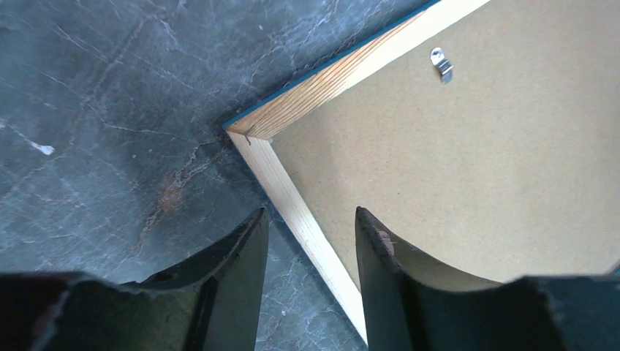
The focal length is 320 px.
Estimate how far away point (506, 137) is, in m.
0.223
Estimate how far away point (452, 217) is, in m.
0.223
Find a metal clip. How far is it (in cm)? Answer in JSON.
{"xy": [442, 63], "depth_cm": 19.1}
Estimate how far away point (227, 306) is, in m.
0.078
